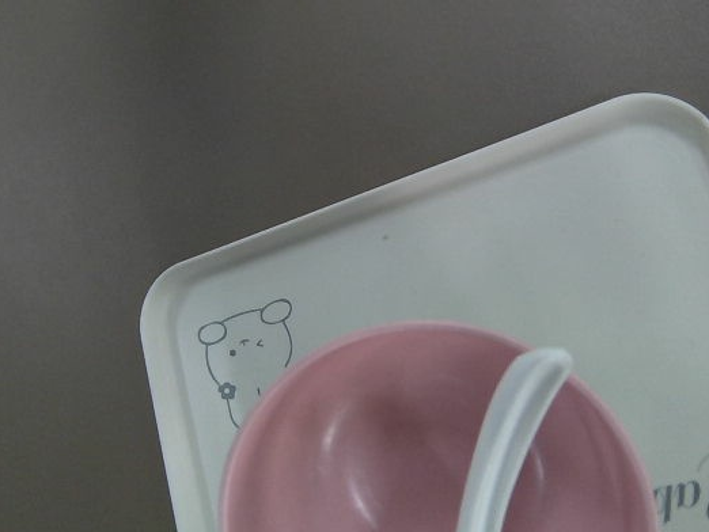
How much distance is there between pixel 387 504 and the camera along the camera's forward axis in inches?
10.38

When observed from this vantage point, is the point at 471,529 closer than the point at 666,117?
Yes

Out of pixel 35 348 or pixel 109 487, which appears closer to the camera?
pixel 109 487

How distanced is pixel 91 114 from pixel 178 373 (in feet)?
0.59

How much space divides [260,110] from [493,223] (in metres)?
0.15

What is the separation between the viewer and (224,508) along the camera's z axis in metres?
0.21

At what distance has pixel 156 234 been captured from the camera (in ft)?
1.23

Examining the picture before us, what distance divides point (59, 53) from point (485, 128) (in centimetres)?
29.4

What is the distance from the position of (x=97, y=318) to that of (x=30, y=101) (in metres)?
0.16

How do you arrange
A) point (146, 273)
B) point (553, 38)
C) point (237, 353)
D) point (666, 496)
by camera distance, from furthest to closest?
point (146, 273) > point (237, 353) > point (553, 38) > point (666, 496)

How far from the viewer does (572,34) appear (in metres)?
0.30

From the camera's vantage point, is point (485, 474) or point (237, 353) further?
point (237, 353)

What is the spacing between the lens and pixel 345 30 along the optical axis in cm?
34.7

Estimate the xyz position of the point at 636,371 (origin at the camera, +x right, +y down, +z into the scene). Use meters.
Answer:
(0.124, 0.046, 0.275)

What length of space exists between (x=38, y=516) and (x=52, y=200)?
0.20m

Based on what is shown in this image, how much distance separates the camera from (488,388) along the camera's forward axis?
0.782 ft

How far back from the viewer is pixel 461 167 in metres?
0.31

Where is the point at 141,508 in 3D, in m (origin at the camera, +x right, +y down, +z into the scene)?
(-0.120, 0.137, 0.358)

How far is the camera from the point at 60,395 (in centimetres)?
38.7

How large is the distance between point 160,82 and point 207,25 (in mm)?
45

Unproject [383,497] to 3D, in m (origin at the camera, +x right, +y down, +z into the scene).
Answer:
(0.012, 0.097, 0.263)

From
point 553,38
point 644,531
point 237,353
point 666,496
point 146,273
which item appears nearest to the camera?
point 644,531

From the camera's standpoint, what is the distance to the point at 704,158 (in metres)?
0.27
